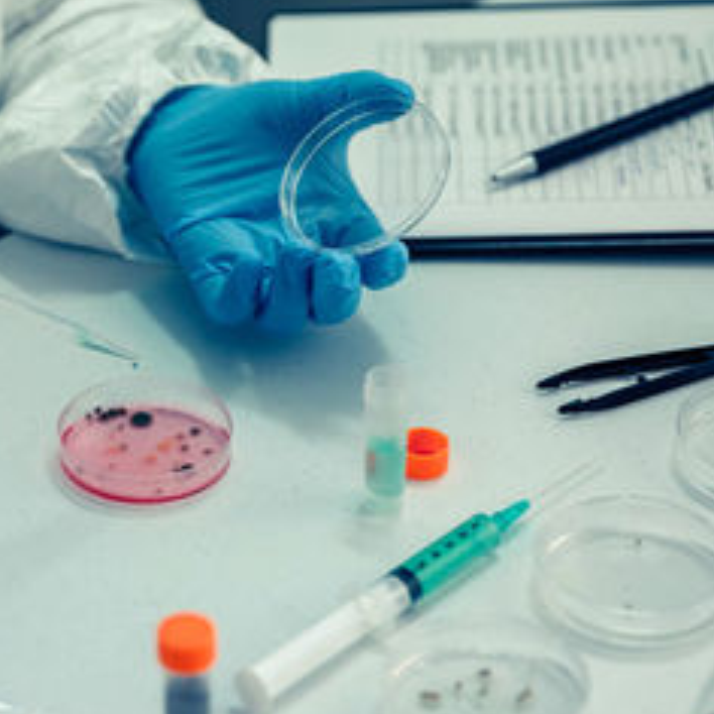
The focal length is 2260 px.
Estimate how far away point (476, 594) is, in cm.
96.9
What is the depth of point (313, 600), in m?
0.969
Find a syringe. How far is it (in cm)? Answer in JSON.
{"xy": [391, 594], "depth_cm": 95.4}
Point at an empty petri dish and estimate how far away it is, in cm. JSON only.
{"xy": [482, 700], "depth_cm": 91.8}
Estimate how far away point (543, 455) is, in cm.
104.4
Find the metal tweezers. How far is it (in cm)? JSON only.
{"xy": [655, 382], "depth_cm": 107.2}
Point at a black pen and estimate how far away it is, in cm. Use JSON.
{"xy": [615, 131], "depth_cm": 123.0}
